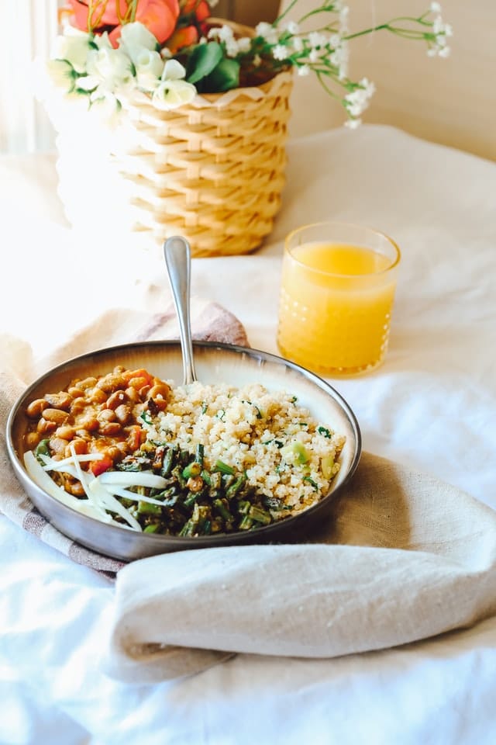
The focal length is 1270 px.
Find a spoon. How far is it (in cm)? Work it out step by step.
Location: (180, 297)
Opposite edges: (174, 235), (190, 382)
Span in pixels = sqrt((190 - 174)^2 + (382 - 235)^2) = 148 px
True span: about 9.5 cm
Depth = focal length * true span / span in pixels = 1270 * 9.5 / 148 = 81.5 cm
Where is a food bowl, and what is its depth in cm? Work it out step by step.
Location: (208, 372)
Opposite edges: (13, 462), (351, 413)
Span in pixels = sqrt((351 - 13)^2 + (462 - 413)^2) = 342 px
True span: about 20.2 cm
Depth = focal length * true span / span in pixels = 1270 * 20.2 / 342 = 75.0 cm
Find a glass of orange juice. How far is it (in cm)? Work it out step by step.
Location: (336, 298)
Opposite edges: (330, 375), (344, 223)
Span in pixels = sqrt((344 - 330)^2 + (375 - 223)^2) = 153 px
True span: about 10.2 cm
Depth = focal length * true span / span in pixels = 1270 * 10.2 / 153 = 84.7 cm
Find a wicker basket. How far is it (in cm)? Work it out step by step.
Location: (183, 168)
Opposite edges: (60, 181), (285, 158)
Span in pixels = sqrt((285 - 60)^2 + (181 - 158)^2) = 226 px
True span: about 16.3 cm
Depth = focal length * true span / span in pixels = 1270 * 16.3 / 226 = 91.6 cm
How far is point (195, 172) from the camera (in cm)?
90.1
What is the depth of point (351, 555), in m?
0.644
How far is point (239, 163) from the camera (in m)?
0.922
